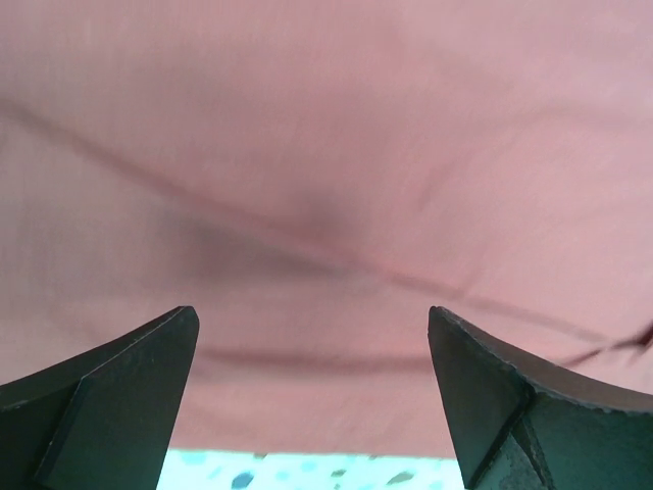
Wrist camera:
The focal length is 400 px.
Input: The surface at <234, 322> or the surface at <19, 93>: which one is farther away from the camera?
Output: surface at <234, 322>
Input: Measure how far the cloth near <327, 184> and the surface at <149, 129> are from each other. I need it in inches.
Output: 3.0
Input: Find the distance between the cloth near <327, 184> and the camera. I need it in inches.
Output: 7.2
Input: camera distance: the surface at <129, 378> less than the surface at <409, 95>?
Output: Yes
